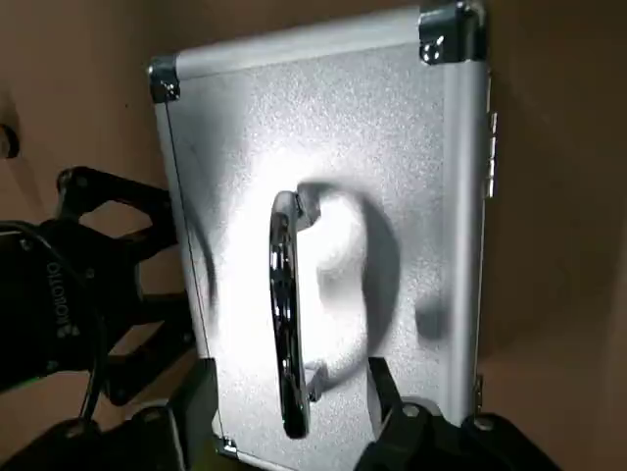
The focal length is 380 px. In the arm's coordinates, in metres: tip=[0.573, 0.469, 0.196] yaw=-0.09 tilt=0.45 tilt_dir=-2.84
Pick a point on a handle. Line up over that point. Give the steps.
Handle: pixel (284, 314)
Going straight down, the gripper lands at: (294, 370)
Gap right in the image ≈ -0.001 m
Gap up in the image ≈ 0.027 m
Image right, in the arm's axes = (cos(yaw), sin(yaw)) = (cos(-0.09), sin(-0.09)) = (0.996, -0.090)
Image up, in the arm's axes = (-sin(yaw), cos(yaw)) = (0.090, 0.996)
Move = gap right × image right + gap up × image up = -0.001 × (0.996, -0.090) + 0.027 × (0.090, 0.996) = (0.001, 0.027) m
Goal = tip + move = (0.573, 0.469) + (0.001, 0.027) = (0.574, 0.496) m
Length of the move = √(0.001² + 0.027²) = 0.027 m
Lined up before the move (within 0.02 m)? 0.027 ≥ 0.02, so no
